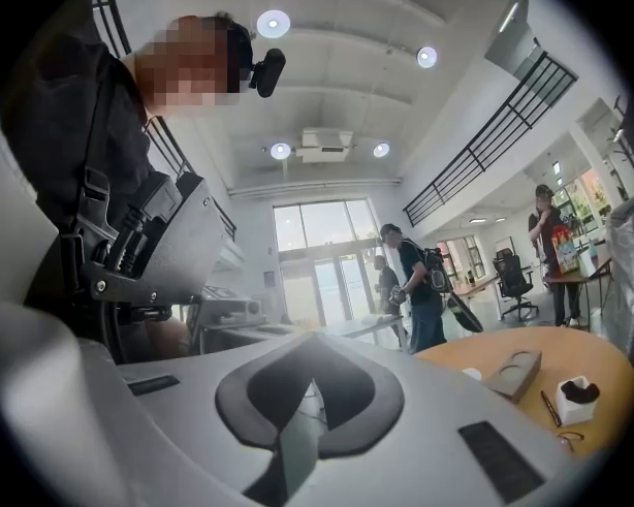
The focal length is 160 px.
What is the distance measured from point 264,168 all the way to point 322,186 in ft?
9.052

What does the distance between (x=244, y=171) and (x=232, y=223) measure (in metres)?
2.588

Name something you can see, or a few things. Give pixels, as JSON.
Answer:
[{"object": "bottle", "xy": [471, 374]}]

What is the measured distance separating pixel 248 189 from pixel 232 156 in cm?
154.6

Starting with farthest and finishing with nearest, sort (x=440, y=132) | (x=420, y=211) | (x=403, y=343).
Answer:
(x=420, y=211)
(x=440, y=132)
(x=403, y=343)

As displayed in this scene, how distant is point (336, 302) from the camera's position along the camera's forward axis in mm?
6065

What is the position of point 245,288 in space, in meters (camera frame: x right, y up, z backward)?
(-2.624, -1.290, -5.343)

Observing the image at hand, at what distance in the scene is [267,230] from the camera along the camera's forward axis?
6159 millimetres

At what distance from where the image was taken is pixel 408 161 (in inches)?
237.67

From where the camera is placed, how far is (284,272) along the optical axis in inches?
239.07

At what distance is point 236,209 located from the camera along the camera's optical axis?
6135mm

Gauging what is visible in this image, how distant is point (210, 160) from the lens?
4120mm

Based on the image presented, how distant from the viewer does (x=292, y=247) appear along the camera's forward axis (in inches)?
252.08

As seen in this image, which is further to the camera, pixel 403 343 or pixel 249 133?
pixel 249 133

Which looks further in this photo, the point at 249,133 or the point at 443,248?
the point at 443,248

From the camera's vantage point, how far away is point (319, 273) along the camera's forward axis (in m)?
6.304

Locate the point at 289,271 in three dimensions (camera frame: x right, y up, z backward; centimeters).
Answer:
(-108.9, -70.1, -612.4)

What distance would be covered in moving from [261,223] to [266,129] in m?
3.694
